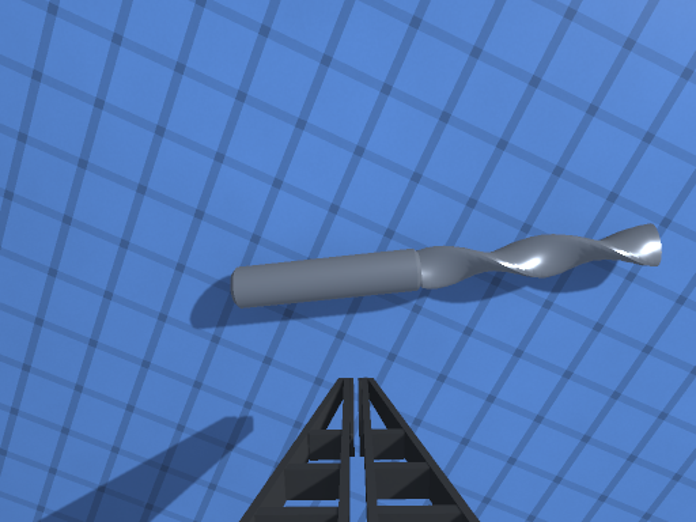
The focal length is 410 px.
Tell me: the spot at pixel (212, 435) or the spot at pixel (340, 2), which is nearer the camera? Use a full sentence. Of the spot at pixel (212, 435) and the spot at pixel (340, 2), the shallower in depth is the spot at pixel (340, 2).
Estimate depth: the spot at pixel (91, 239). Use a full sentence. The image puts the spot at pixel (91, 239) at a depth of 12.7 cm.
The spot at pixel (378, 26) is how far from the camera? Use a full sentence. In camera coordinates, the spot at pixel (378, 26) has a depth of 11.1 cm.
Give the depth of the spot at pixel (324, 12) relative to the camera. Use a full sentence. The depth of the spot at pixel (324, 12) is 11.1 cm.
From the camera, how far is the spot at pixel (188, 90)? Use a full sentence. The scene depth at the spot at pixel (188, 90) is 11.6 cm.
